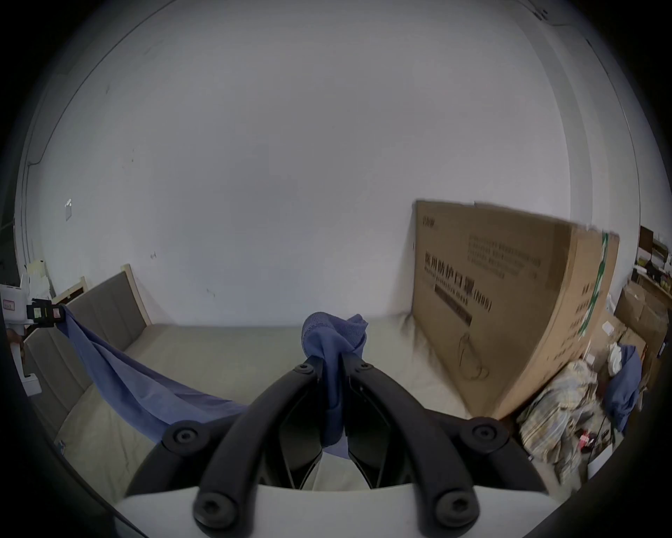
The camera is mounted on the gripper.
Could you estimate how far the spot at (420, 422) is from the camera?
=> roughly 0.048 meters
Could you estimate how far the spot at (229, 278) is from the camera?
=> roughly 0.792 meters
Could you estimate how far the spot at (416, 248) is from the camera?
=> roughly 0.764 meters
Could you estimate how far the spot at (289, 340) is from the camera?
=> roughly 0.743 meters
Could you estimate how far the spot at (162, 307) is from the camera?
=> roughly 0.830 meters
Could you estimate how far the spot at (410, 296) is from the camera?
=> roughly 0.852 meters
